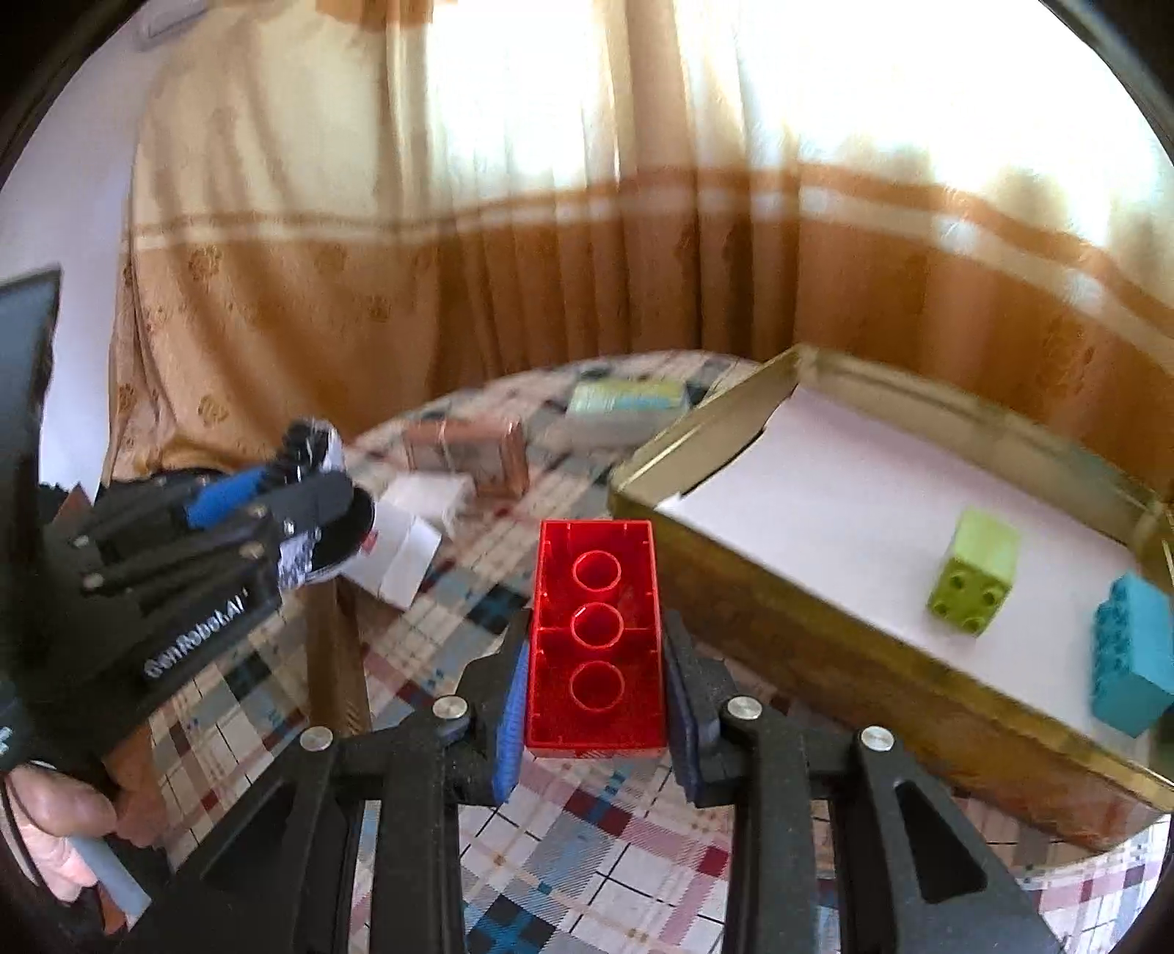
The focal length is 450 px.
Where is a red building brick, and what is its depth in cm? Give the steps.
Position in the image: (596, 623)
Endpoints: (529, 638), (662, 638)
Apparent size = 662 − 529 = 133 px
Real size ≈ 3.2 cm
Depth = focal length × real size ÷ apparent size = 450 × 3.2 ÷ 133 = 10.8 cm
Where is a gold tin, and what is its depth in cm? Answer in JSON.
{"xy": [734, 580], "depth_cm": 13.5}
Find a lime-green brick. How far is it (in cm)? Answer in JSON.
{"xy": [976, 580], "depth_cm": 12.4}
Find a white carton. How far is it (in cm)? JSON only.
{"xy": [403, 550], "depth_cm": 19.3}
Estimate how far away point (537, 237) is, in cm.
77.7
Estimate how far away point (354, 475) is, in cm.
27.9
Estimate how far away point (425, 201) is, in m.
0.94
